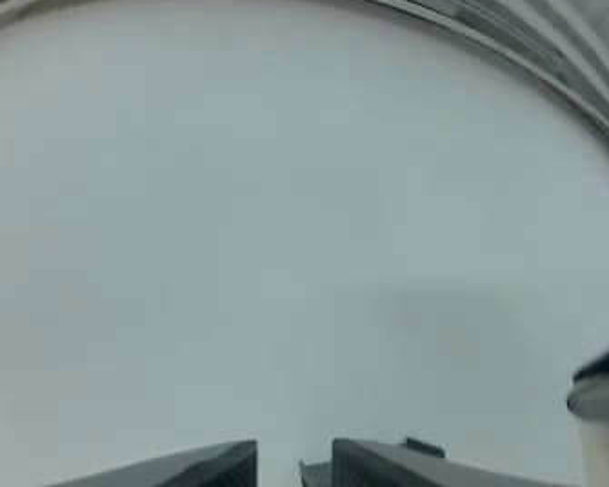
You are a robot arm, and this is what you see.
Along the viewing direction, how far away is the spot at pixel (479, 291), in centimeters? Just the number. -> 47.6
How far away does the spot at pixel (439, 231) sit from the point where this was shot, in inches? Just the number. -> 20.1
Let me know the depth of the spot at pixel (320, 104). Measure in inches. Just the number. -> 23.2
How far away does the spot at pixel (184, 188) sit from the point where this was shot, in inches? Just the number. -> 16.2
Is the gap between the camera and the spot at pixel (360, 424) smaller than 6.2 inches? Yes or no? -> No
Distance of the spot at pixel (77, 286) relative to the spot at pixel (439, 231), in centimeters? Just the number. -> 61.0
